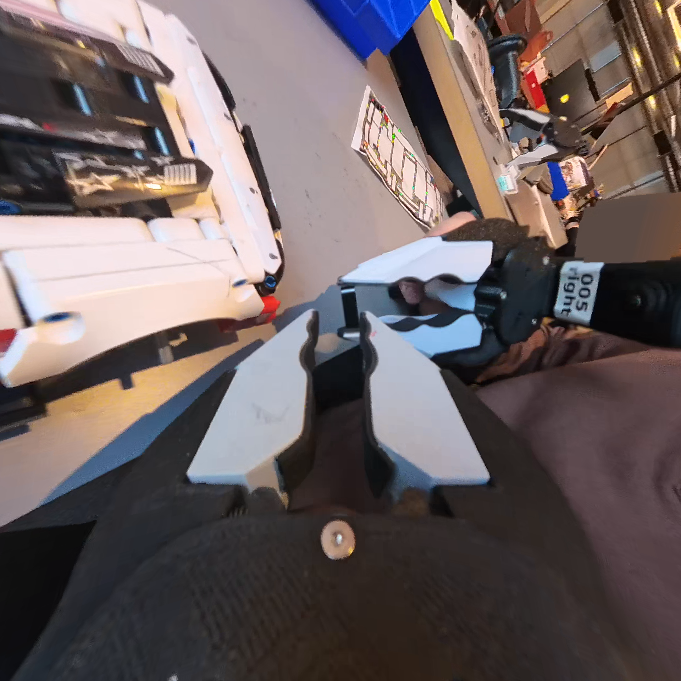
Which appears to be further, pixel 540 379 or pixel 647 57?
pixel 647 57

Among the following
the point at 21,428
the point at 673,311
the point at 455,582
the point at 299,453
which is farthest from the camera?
the point at 673,311

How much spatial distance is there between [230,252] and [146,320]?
0.035 m

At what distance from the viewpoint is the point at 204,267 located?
0.299 feet

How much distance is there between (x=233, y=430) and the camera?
7.4cm

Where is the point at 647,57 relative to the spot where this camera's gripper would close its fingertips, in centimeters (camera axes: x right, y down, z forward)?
(465.4, -426.8, 417.4)

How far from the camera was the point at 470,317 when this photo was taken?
18.7 centimetres

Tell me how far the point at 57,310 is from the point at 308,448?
0.217 ft

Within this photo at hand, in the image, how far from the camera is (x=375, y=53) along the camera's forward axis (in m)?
0.456

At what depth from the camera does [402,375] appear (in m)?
0.092

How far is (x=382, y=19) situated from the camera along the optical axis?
35.8 centimetres

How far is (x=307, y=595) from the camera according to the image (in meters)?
0.044

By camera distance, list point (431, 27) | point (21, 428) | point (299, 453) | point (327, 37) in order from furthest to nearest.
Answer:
1. point (431, 27)
2. point (327, 37)
3. point (21, 428)
4. point (299, 453)

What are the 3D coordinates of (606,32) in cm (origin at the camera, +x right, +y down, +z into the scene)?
(426.8, -494.6, 458.7)

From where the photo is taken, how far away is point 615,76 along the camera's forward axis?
462.3 centimetres

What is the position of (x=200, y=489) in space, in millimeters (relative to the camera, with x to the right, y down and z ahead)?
(-30, 32, 61)

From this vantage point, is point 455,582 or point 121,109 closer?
point 455,582

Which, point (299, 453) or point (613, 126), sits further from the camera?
point (613, 126)

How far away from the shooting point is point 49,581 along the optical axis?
9.4cm

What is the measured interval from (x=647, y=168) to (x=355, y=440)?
7540 mm

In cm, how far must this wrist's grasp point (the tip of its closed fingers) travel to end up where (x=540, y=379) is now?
20.6

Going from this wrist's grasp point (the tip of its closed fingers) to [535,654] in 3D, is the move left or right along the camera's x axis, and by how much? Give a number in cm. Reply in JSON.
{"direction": "right", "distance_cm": 2.6}

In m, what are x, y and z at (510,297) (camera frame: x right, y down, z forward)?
(0.115, -0.029, 0.193)

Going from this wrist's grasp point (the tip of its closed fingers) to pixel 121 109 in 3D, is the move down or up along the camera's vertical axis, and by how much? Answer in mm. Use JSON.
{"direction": "up", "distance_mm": 49}

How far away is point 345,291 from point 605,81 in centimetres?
761.4

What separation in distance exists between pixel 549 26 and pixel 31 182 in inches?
306.44

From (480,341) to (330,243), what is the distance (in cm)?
14.6
